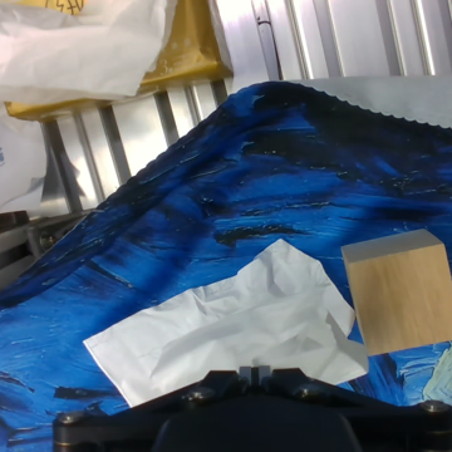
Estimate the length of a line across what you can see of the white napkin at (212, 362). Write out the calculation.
Physical size ≈ 17.3 cm
Edges: (130, 405), (340, 297)
Size in the image = √((340 − 130)² + (405 − 297)²) = 236 px
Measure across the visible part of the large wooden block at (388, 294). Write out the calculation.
Physical size ≈ 5.9 cm
Edges: (354, 302), (451, 281)
Size in the image = √((451 − 354)² + (302 − 281)²) = 99 px
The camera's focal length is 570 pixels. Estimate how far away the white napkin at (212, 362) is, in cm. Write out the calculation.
Depth = focal length × physical size / size in the image = 570 × 17.3 / 236 = 41.8 cm
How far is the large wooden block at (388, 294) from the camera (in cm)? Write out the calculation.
Depth = focal length × physical size / size in the image = 570 × 5.9 / 99 = 34.0 cm
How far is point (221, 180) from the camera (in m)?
0.39
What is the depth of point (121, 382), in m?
0.41
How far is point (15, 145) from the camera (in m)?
0.39
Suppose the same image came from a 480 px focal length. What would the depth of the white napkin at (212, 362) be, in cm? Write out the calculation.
Depth = focal length × physical size / size in the image = 480 × 17.3 / 236 = 35.2 cm
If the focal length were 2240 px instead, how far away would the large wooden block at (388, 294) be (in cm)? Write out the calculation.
Depth = focal length × physical size / size in the image = 2240 × 5.9 / 99 = 133.5 cm
